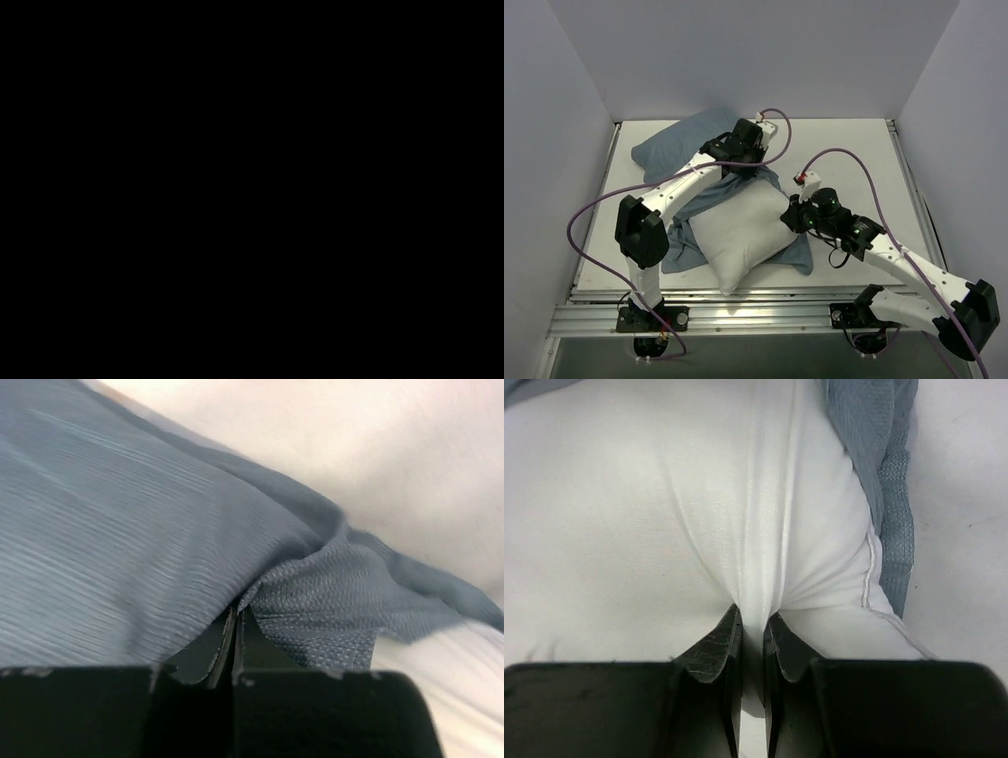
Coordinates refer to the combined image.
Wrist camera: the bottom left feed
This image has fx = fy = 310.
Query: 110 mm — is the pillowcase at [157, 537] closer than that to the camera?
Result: nope
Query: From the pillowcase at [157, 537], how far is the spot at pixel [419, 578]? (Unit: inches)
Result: 9.1 in or so.
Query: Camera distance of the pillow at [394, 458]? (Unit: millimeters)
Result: Roughly 294 mm.
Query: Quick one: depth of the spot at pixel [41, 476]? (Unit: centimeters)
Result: The depth is 24.3 cm.
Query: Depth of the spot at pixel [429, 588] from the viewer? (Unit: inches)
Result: Looks like 11.2 in.
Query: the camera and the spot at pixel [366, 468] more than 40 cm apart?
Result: nope
